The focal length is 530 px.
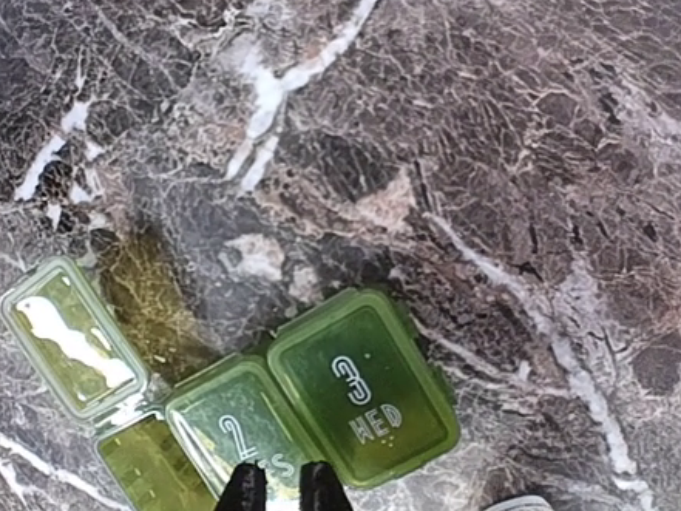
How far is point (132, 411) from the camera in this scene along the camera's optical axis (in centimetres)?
12.6

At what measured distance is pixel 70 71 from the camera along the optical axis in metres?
0.133

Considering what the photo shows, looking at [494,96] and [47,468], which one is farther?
[47,468]

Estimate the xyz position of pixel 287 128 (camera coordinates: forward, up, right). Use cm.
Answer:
(12.7, 3.1, -1.3)

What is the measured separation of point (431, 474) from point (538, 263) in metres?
0.062

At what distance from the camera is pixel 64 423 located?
14.9 cm

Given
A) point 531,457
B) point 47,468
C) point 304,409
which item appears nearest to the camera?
point 304,409

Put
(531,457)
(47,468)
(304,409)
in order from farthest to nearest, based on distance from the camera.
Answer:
1. (47,468)
2. (531,457)
3. (304,409)

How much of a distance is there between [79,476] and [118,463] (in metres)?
0.043

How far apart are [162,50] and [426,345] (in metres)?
0.103

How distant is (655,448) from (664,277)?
0.049 meters

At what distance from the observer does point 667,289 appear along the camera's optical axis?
12.0 centimetres

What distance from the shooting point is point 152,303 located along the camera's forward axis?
13.8 cm

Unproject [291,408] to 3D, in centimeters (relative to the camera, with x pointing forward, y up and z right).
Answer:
(11.1, -3.3, -1.0)

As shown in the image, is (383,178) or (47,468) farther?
(47,468)

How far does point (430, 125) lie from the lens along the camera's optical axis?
123 mm

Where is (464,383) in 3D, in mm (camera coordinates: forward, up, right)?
(130, -33, 32)

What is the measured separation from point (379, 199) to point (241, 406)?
2.27 inches

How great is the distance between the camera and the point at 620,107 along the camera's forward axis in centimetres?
11.6

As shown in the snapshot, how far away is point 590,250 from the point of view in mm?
122

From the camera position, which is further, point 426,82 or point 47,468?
point 47,468

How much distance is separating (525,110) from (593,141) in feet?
0.062

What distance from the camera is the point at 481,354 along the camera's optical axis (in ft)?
0.422
